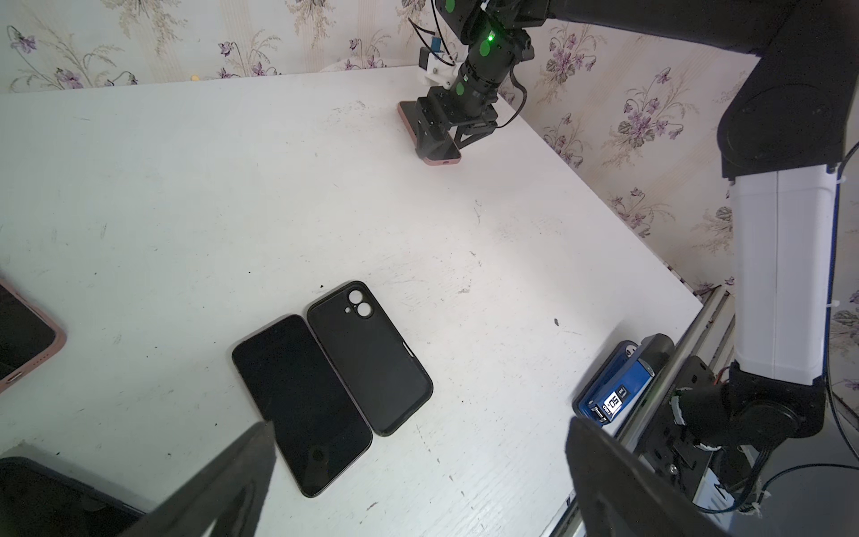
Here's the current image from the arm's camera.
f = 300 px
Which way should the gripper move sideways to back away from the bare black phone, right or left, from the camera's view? Right
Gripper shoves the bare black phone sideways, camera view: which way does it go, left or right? Left
